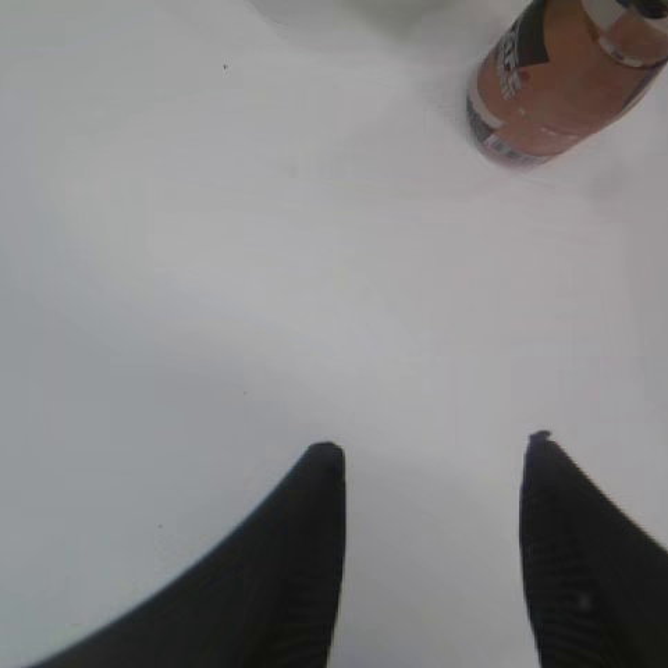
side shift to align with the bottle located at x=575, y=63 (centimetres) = 5.0 right
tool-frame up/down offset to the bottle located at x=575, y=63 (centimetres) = 6.7 up
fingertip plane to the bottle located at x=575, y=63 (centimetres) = 15.4
